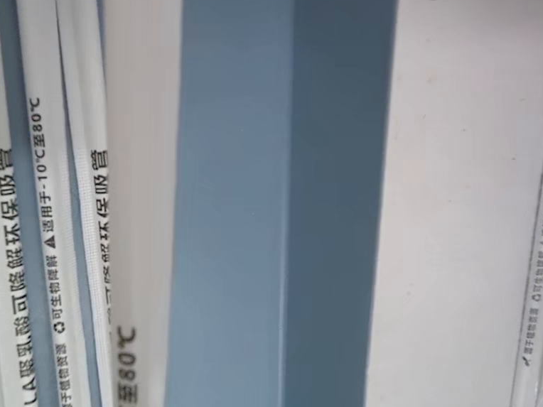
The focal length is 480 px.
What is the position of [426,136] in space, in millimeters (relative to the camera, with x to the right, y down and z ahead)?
(63, -27, 233)

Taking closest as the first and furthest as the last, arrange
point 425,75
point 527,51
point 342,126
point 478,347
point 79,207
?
point 79,207 < point 342,126 < point 425,75 < point 527,51 < point 478,347

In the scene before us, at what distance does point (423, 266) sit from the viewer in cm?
25.2

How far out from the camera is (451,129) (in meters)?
0.240

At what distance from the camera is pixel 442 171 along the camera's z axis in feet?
0.801

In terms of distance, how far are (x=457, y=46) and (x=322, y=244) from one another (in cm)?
10.2

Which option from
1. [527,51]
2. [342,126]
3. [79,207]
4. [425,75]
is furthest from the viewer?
[527,51]

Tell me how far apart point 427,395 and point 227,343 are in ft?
0.422

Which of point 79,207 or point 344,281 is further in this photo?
point 344,281

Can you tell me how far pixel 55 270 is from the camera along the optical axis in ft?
0.503

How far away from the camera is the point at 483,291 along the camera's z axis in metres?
0.279

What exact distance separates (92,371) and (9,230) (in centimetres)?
6.2

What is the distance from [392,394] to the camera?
0.264 metres

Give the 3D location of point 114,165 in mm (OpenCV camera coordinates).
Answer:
(-26, -6, 74)

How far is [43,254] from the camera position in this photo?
0.499 ft

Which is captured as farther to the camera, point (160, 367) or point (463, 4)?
point (463, 4)

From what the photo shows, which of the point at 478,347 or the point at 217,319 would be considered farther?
the point at 478,347

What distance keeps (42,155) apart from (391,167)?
0.487 ft

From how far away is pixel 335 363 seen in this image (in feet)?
0.656

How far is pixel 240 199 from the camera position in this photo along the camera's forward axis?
0.620 ft

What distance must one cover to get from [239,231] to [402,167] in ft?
0.268

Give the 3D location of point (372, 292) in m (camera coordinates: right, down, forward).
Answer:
(0.033, 0.030, 0.183)

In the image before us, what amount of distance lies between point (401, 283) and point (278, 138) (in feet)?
0.320
